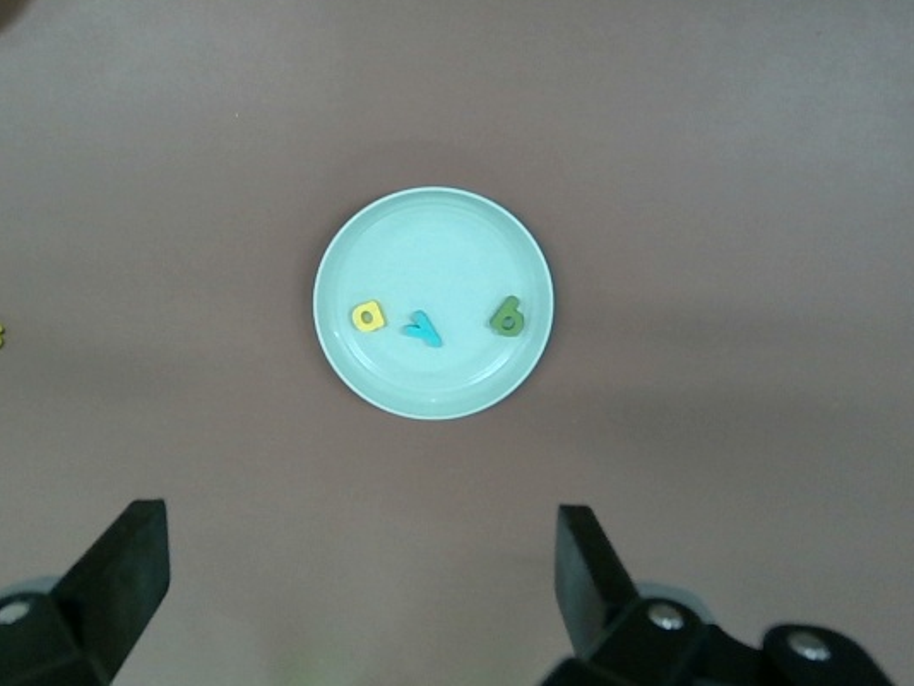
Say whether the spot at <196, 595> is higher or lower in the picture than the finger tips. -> The spot at <196, 595> is lower in the picture.
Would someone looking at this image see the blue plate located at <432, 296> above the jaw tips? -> Yes.
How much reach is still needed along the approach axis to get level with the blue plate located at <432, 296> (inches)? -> 16.0 inches more.
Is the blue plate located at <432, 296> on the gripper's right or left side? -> The blue plate located at <432, 296>? right.
